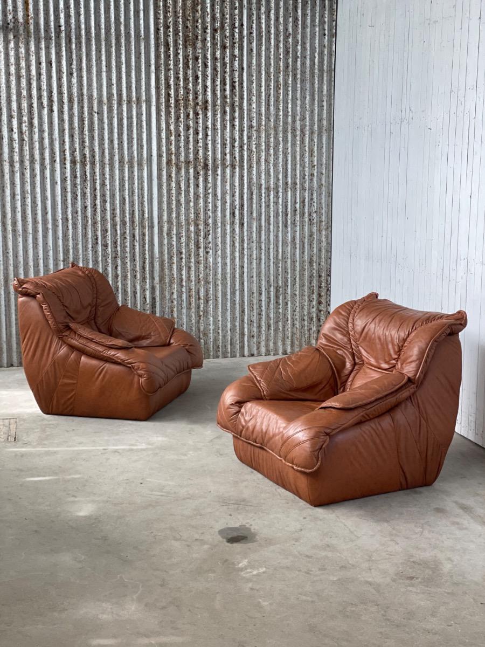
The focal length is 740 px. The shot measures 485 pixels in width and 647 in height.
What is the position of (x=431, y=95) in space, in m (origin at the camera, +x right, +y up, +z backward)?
(1.26, 1.51, -4.91)

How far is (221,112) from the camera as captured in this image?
647cm

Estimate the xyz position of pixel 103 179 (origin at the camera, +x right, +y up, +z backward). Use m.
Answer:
(-1.19, 1.24, -6.37)

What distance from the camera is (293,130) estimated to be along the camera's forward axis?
21.8 ft

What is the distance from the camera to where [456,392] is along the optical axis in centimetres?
383

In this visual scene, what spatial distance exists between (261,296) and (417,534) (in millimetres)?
3725

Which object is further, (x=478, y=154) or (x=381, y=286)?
(x=381, y=286)

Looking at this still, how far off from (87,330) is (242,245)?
2.11 m

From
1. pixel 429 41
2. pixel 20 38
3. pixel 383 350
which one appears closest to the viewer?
pixel 383 350

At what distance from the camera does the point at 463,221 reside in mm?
4625

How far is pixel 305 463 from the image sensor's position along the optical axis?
3.45 metres

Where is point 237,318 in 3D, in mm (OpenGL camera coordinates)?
(-42, 47, -6770)

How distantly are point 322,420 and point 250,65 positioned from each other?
13.1 feet

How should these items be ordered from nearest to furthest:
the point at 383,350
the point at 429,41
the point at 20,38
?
the point at 383,350, the point at 429,41, the point at 20,38

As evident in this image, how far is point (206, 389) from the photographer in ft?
18.9

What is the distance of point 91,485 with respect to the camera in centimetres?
385

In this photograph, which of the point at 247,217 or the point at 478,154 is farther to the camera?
the point at 247,217

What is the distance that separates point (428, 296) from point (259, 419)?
1.82 m

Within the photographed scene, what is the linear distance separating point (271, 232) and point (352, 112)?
49.4 inches

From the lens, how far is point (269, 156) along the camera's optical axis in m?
6.62

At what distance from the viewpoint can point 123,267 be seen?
6516mm

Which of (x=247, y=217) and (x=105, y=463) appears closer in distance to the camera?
(x=105, y=463)

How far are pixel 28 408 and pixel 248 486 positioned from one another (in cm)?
208
